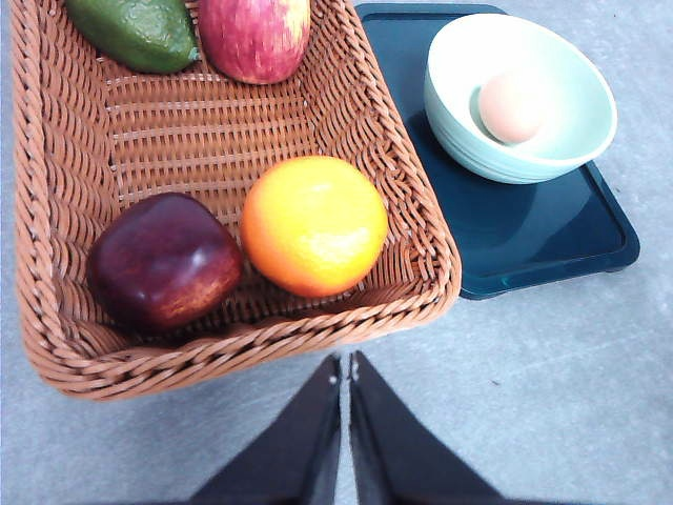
The real width of the apple near (164, 263) is roughly 62 millimeters.
The width of the bowl near (480, 46) is 141 millimeters.
Checking the apple near (164, 263) against the egg near (512, 107), the one with less depth is the apple.
The estimated depth of the basket near (110, 137) from the camera is 292 millimeters.
